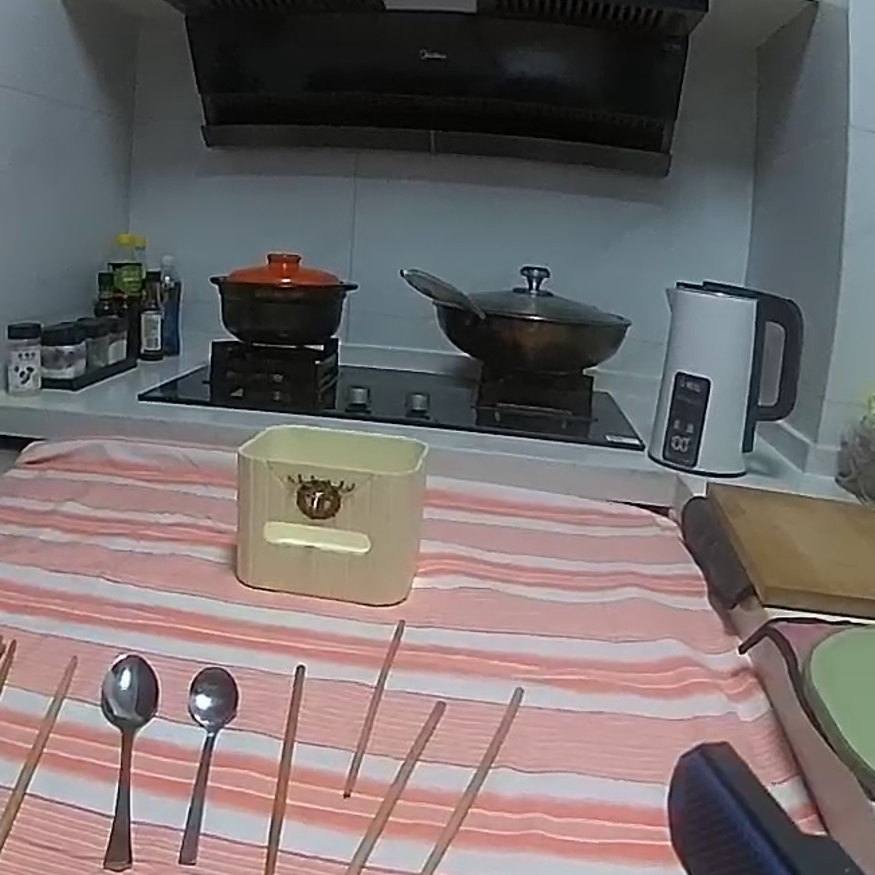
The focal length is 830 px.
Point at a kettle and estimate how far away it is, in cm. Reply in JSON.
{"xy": [710, 411], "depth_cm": 97.1}
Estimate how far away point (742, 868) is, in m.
0.087
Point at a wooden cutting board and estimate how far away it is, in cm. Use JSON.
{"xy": [813, 556], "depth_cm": 67.4}
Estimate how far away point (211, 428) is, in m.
1.119
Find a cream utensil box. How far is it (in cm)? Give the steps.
Location: (329, 507)
Edges: (237, 506), (420, 522)
Size in pixels = √((420 − 237)² + (522 − 506)²) = 184 px
Physical size ≈ 16.4 cm
Depth = focal length × physical size ÷ size in pixels = 830 × 16.4 ÷ 184 = 74.0 cm
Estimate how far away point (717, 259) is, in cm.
143.6
